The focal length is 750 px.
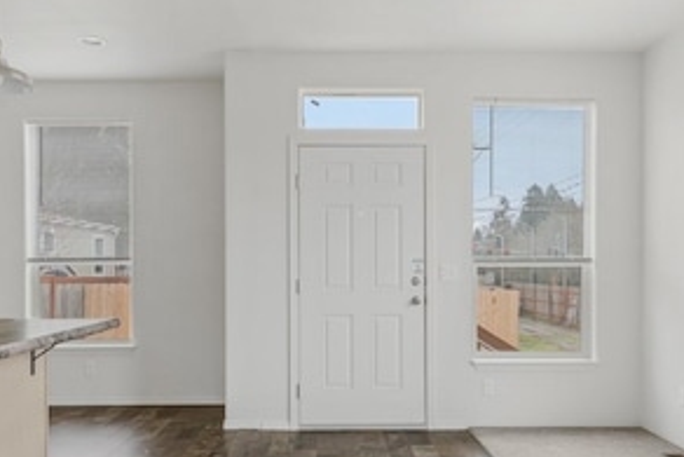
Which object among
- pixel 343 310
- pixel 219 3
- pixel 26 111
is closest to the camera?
pixel 219 3

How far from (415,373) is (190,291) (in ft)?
6.78

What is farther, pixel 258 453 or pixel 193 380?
pixel 193 380

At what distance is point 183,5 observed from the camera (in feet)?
15.0

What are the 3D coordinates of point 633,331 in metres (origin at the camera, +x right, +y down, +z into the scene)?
(2.12, 0.76, 5.45)

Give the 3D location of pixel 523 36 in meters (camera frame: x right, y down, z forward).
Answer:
(1.22, -1.28, 5.20)

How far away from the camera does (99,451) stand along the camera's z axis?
4.67 m

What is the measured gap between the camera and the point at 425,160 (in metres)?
5.46

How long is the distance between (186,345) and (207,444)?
152 cm

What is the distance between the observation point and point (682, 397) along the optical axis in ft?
15.8

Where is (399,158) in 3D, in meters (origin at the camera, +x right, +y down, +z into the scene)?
(0.41, -0.49, 5.46)

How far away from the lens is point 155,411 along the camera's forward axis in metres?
5.96

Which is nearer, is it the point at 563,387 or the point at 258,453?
the point at 258,453

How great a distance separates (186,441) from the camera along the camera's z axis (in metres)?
4.90

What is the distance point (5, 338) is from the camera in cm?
241

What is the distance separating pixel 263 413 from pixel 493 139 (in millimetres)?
2612

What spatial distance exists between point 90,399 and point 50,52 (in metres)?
2.80

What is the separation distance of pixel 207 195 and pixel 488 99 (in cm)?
241

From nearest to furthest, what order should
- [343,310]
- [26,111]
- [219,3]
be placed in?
[219,3]
[343,310]
[26,111]

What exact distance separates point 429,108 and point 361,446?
243cm

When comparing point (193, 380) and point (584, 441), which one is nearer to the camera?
point (584, 441)

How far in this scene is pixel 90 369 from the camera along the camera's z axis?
6.23m

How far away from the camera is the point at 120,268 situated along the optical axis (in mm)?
6351
